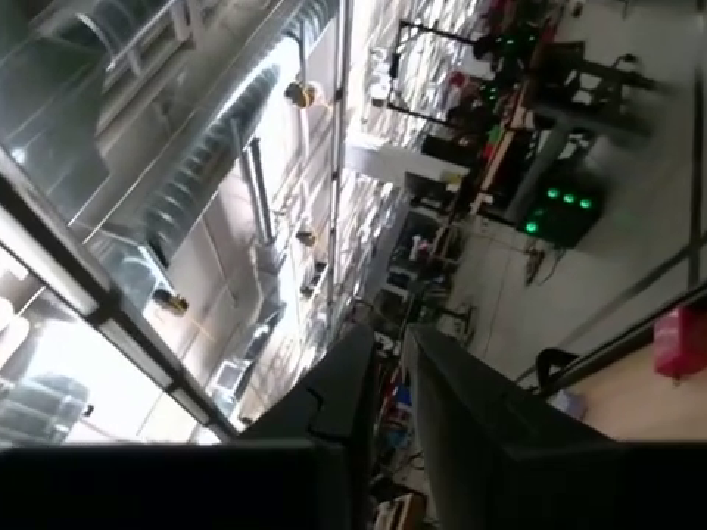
Prompt: The red block at (684, 340) is how far from the camera?
Response: 0.44 metres

Prompt: How much further from the lens than pixel (84, 127) is pixel (542, 130)?
Response: 1.23 metres

Prompt: From the camera, how far is pixel (507, 208)?
Response: 3.76 metres

Prompt: Of pixel (296, 418) and pixel (139, 170), which is a longer way from the camera?
Response: pixel (139, 170)

Prompt: Which is farther from the spot the photo was taken from, pixel (427, 246) or pixel (19, 321)?
Response: pixel (427, 246)

Prompt: Say how far pixel (84, 127) is from the red block at (684, 340).
Response: 2.46 metres

